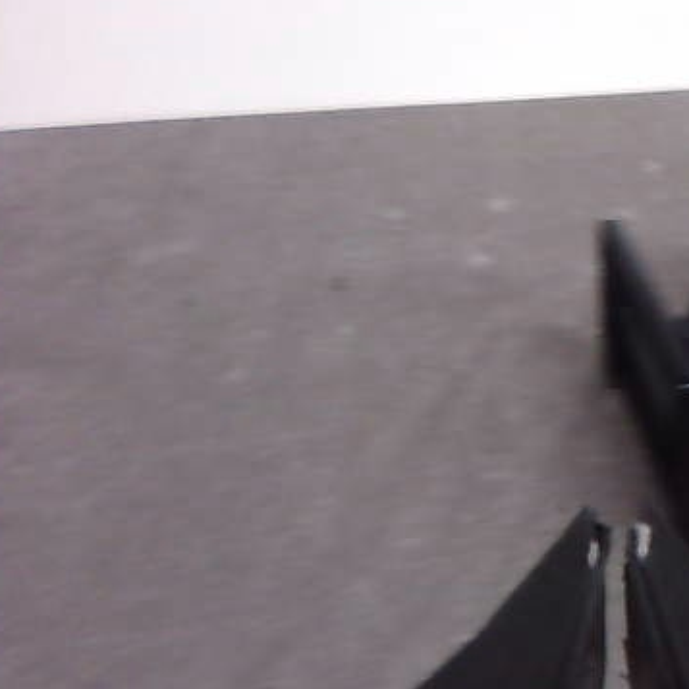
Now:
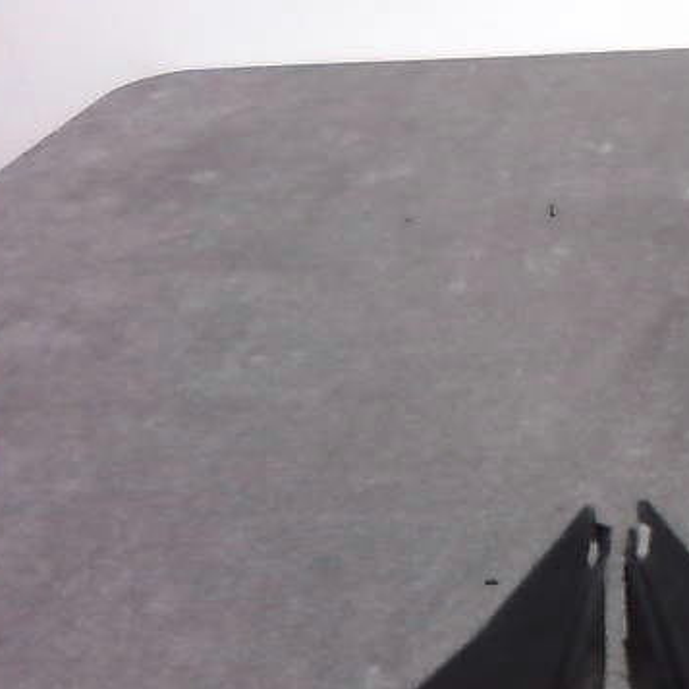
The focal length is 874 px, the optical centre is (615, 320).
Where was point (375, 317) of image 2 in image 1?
[147, 415]
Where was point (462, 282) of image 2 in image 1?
[241, 370]
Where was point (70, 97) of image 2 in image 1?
out of view
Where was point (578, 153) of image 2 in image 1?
[368, 220]
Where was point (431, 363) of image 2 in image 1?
[205, 463]
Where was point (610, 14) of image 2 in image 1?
[403, 70]
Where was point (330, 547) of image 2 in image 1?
[95, 674]
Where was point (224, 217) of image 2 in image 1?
out of view
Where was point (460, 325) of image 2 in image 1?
[238, 418]
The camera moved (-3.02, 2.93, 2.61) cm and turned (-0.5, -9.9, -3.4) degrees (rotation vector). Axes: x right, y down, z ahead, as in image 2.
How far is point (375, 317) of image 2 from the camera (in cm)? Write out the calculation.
Same point in image 1: (147, 415)
Lens distortion: small
Corrected for the turn = (147, 415) rotated by (0.5, 9.9, 3.4) degrees = (323, 379)
Parallax in y = 379 − 317 = 62 px
Pixels from centre = 379 − 320 = 59 px
Depth = (focal length × move down − pixels from centre × move ahead) ÷ parallax = (874 × 2.93 − 59 × 2.61) ÷ 62 = (2560.82 − 153.99) ÷ 62 = 2406.83 ÷ 62 = 38.8 cm
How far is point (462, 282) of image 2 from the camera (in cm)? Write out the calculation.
Same point in image 1: (241, 370)
Lens distortion: small
Corrected for the turn = (241, 370) rotated by (0.5, 9.9, 3.4) degrees = (407, 343)
Parallax in y = 343 − 282 = 61 px
Pixels from centre = 343 − 320 = 23 px
Depth = (focal length × move down − pixels from centre × move ahead) ÷ parallax = (874 × 2.93 − 23 × 2.61) ÷ 61 = (2560.82 − 60.03) ÷ 61 = 2500.79 ÷ 61 = 41.0 cm
